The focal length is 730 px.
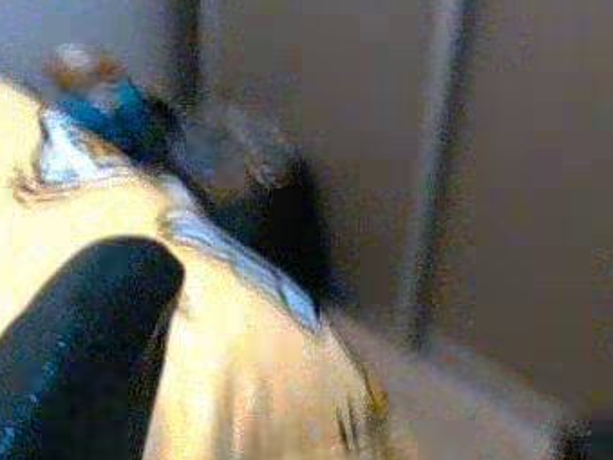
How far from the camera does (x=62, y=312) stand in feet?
0.263

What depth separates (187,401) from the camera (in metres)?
0.366

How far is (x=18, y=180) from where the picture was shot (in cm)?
50.7

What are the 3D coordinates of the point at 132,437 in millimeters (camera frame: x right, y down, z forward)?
(-20, 24, 88)

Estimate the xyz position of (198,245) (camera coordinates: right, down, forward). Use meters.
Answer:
(-0.067, 0.009, 0.462)

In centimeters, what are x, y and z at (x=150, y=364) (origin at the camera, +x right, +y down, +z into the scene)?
(-1.9, 1.7, 9.5)

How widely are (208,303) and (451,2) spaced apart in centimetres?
79.5

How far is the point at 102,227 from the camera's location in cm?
46.3

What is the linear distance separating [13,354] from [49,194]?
44.5cm

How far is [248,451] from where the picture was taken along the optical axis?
372 millimetres

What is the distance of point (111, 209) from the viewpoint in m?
0.486

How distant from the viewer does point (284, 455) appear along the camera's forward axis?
390 millimetres

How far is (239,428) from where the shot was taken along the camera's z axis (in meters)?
0.373

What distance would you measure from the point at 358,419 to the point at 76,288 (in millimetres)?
370

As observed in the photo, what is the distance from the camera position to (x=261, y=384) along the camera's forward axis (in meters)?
0.392
